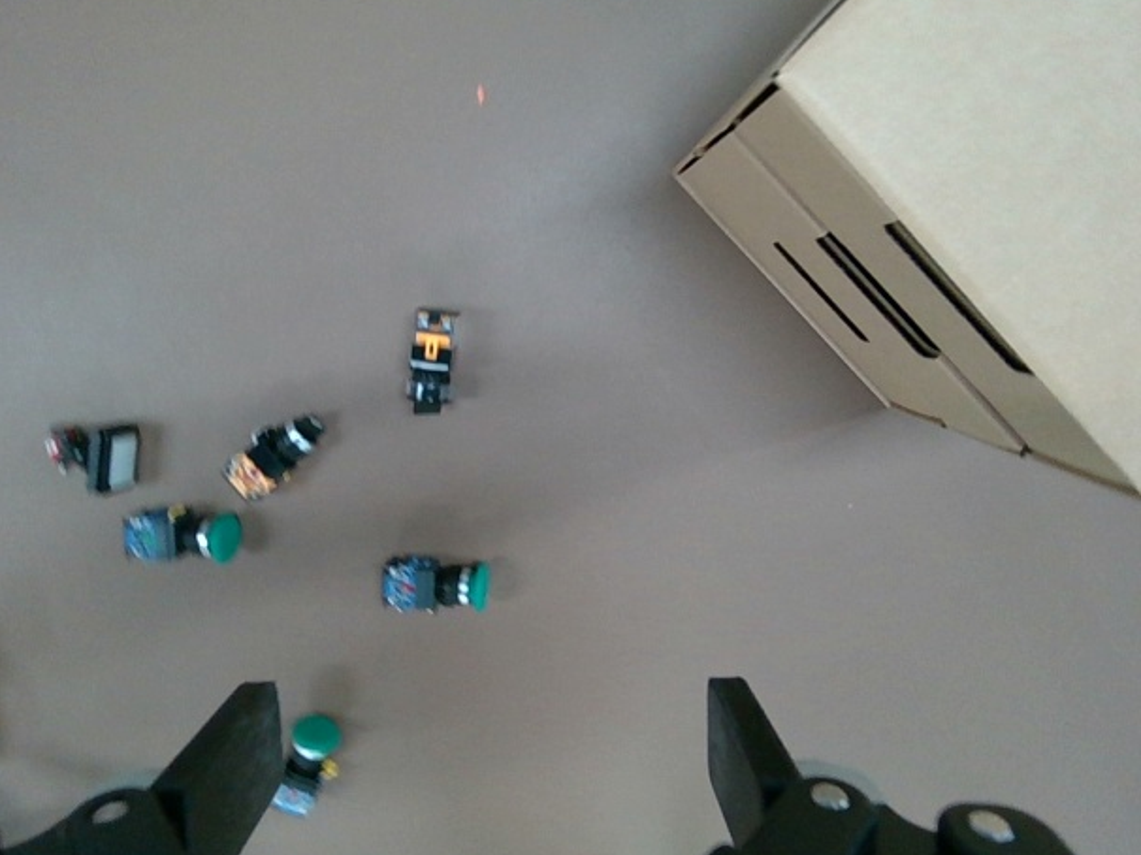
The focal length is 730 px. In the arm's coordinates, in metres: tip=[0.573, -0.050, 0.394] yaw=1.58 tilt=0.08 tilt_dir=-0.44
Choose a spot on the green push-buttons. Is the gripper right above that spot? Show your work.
Green push-buttons: at (435, 584)
Where the gripper would land: (540, 409)
Error right in the image ≈ -0.081 m
Error up in the image ≈ -0.131 m
Image right, in the arm's axes = (cos(yaw), sin(yaw)) = (cos(1.58), sin(1.58)) = (-0.009, 1.000)
Image up, in the arm's axes = (-sin(yaw), cos(yaw)) = (-1.000, -0.009)
Move = error right * image right + error up * image up = -0.081 * (-0.009, 1.000) + (-0.131) * (-1.000, -0.009) = (0.132, -0.080) m
Goal = tip + move = (0.573, -0.050) + (0.132, -0.080) = (0.705, -0.130) m
Distance to move = sqrt(0.132^2 + (-0.080)^2) = 0.154 m
Lined up (within 0.02 m)? 0.154 >= 0.02, so no
